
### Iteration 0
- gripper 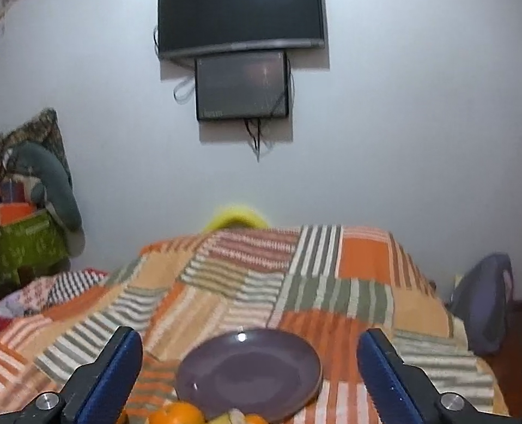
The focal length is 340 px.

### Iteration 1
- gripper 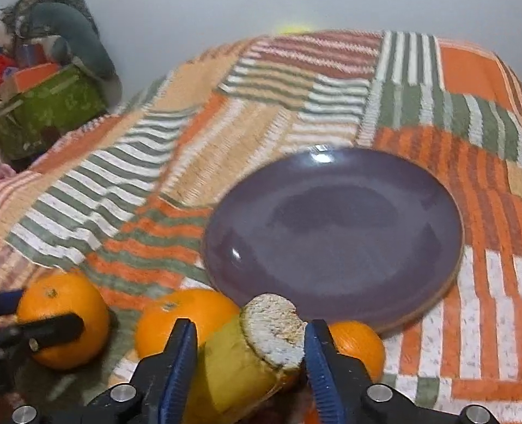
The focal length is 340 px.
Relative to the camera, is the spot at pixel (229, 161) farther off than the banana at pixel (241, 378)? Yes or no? Yes.
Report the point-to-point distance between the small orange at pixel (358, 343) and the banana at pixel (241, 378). The vector from the small orange at pixel (358, 343) to the banana at pixel (241, 378) has a length of 0.06 m.
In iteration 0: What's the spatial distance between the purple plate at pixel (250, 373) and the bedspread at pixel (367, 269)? The distance of the purple plate at pixel (250, 373) from the bedspread at pixel (367, 269) is about 0.38 m.
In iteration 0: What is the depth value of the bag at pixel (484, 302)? The camera is separated from the bag at pixel (484, 302) by 1.19 m.
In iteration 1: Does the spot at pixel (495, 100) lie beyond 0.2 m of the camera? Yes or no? Yes.
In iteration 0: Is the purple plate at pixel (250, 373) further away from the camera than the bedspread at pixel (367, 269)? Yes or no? No.
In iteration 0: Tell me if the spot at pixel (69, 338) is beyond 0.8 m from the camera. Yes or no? No.
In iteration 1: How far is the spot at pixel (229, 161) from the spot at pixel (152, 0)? From the spot at pixel (229, 161) to the spot at pixel (152, 0) it is 1.27 m.
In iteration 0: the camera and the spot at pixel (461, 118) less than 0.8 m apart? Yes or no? No.
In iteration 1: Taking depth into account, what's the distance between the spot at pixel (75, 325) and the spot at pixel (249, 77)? The estimated distance from the spot at pixel (249, 77) to the spot at pixel (75, 325) is 0.39 m.
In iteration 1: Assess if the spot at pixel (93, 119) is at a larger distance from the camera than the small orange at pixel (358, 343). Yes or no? Yes.
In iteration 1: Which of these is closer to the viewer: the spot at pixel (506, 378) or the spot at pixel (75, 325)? The spot at pixel (506, 378) and the spot at pixel (75, 325) differ in depth, and the closer of them is the spot at pixel (506, 378).
